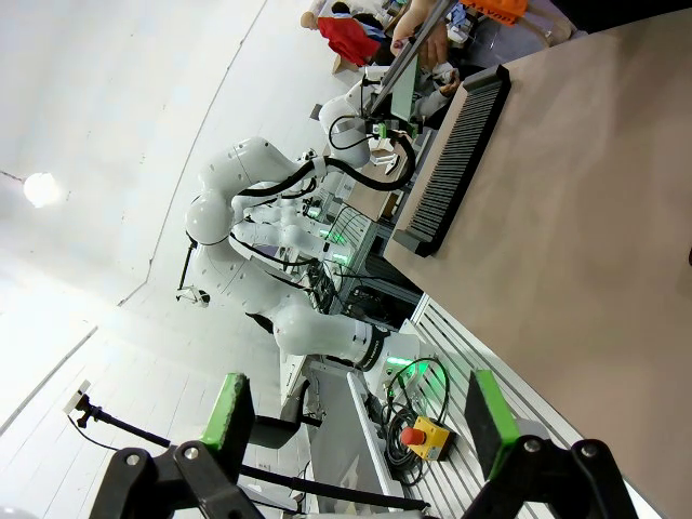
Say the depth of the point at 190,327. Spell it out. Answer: fifteen feet
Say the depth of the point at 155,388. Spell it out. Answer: ten feet
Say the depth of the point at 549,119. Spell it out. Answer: two feet
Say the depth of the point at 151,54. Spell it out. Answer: fourteen feet
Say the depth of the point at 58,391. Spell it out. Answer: eight feet
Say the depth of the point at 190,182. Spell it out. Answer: sixteen feet
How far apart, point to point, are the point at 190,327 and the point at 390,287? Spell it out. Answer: eleven feet
